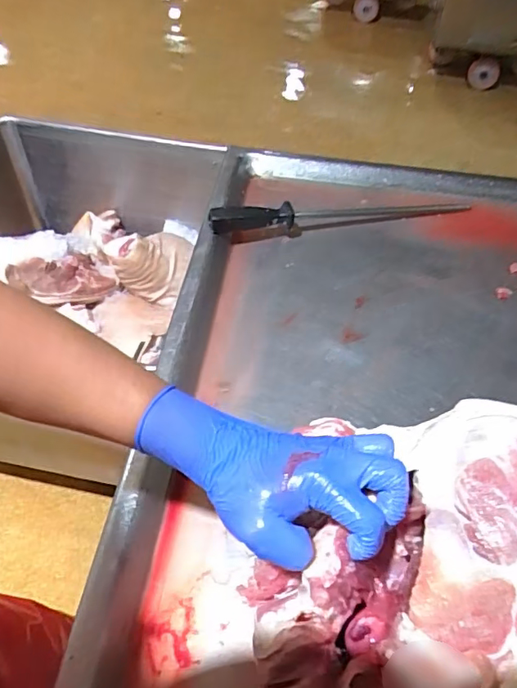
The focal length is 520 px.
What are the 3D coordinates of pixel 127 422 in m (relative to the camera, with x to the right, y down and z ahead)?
(-0.087, 0.052, 0.346)

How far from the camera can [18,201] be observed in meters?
1.396

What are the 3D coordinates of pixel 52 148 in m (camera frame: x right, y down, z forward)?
(-0.486, -0.463, 1.237)

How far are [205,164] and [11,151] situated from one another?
1.614ft

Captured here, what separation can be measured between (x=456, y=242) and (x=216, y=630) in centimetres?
60.2

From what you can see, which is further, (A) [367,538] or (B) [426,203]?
(B) [426,203]

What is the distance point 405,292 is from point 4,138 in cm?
104.9

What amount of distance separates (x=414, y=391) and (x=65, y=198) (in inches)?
43.66

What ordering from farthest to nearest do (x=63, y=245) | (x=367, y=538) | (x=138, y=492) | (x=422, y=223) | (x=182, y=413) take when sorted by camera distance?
(x=63, y=245)
(x=422, y=223)
(x=138, y=492)
(x=182, y=413)
(x=367, y=538)

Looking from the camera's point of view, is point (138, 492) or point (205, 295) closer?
point (138, 492)

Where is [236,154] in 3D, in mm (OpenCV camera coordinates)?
(-35, -311, 857)

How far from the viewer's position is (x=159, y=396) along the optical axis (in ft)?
1.175

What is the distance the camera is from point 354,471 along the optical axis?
0.339 m

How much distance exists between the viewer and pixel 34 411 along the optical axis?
0.342m

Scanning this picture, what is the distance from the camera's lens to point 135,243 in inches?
46.82

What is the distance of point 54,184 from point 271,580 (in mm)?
1235

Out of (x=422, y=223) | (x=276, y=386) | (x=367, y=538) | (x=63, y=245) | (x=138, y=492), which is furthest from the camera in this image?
(x=63, y=245)

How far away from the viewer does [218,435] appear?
36.0cm

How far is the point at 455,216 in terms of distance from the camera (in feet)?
2.624

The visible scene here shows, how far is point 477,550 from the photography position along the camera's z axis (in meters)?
0.322

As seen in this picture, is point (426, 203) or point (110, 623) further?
point (426, 203)

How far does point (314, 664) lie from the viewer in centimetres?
33.3

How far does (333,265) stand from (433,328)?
0.160 metres
